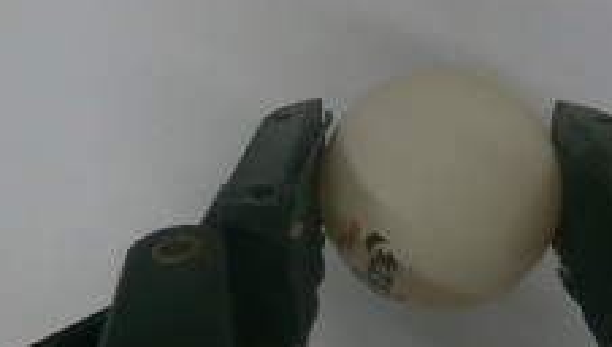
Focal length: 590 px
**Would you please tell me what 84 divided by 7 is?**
84 divided by 7 is 12.

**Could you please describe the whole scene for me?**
A dark gripper has its two jaws on either side of a cream-coloured ball with small black and red printed markings. The background is a plain, pale grey surface with soft shadows, and the lighting is rather dim.

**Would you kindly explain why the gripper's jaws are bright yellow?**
The jaws aren't bright yellow; they are a dark greenish-grey.

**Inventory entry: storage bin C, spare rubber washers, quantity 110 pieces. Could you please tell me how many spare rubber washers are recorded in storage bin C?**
The entry records 110 pieces.

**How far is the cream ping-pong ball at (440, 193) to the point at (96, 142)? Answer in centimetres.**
The actual distance between the cream ping-pong ball at (440, 193) and the point at (96, 142) is close to 10.9 cm.

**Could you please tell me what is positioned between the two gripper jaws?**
A pale, round ball is between the two gripper jaws.

